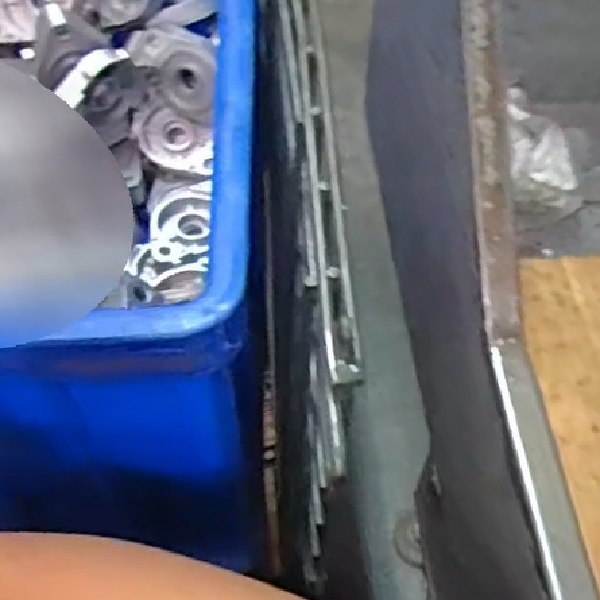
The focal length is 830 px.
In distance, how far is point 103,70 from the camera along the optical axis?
2.139 feet

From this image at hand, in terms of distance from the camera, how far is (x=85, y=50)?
65.7 centimetres

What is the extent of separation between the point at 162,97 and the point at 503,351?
0.468 metres

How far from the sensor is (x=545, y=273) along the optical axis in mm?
414

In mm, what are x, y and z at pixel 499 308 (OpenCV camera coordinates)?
(88, 4, 362)

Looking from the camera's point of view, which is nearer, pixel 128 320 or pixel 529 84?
pixel 128 320

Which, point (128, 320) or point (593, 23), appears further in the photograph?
point (593, 23)

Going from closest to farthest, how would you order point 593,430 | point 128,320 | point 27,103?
point 128,320, point 593,430, point 27,103

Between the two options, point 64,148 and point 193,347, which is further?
point 64,148

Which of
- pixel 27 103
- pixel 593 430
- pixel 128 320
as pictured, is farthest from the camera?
pixel 27 103

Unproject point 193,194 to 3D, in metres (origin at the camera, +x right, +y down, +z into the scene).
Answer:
(-0.090, -0.089, 0.709)

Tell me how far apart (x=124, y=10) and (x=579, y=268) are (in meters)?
0.473

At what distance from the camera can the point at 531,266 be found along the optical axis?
413mm

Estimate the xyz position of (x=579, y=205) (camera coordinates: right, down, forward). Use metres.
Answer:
(0.204, -0.069, 0.601)

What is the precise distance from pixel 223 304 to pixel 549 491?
148 millimetres

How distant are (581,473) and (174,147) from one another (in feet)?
1.643

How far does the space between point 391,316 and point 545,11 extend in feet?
2.523

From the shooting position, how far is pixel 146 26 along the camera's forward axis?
696 mm

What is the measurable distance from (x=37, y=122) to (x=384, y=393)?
87.3 cm

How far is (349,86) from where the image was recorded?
1.791 meters

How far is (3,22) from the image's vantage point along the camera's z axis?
2.207 ft

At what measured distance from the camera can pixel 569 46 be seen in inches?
25.33

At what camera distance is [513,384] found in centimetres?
35.0
